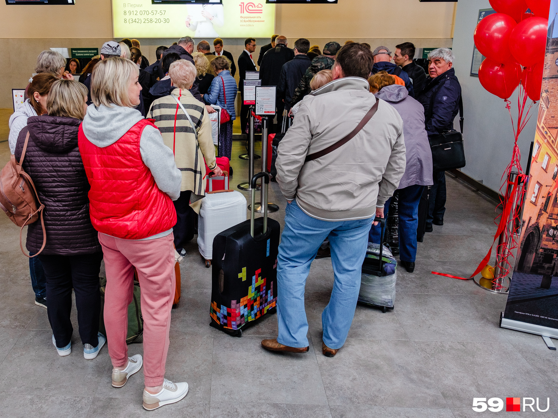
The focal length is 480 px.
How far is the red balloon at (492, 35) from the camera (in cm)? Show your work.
Edges: (498, 12), (498, 62)
Actual span ~ 33.8 cm
Span in the image = 62 - 12 = 50 px
Depth = focal length * actual span / span in the image = 480 * 33.8 / 50 = 324.5 cm
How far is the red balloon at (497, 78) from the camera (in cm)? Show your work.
Edges: (478, 77), (520, 77)
Actual span ~ 30.8 cm
Span in the image = 520 - 478 = 42 px
Depth = focal length * actual span / span in the image = 480 * 30.8 / 42 = 352.0 cm
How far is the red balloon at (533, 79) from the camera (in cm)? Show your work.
Edges: (539, 61), (534, 101)
Actual span ~ 26.5 cm
Span in the image = sqrt((539 - 534)**2 + (101 - 61)**2) = 40 px
Depth = focal length * actual span / span in the image = 480 * 26.5 / 40 = 318.0 cm
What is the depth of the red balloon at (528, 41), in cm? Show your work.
Edges: (530, 17), (529, 66)
Actual span ~ 30.0 cm
Span in the image = sqrt((530 - 529)**2 + (66 - 17)**2) = 49 px
Depth = focal length * actual span / span in the image = 480 * 30.0 / 49 = 293.9 cm
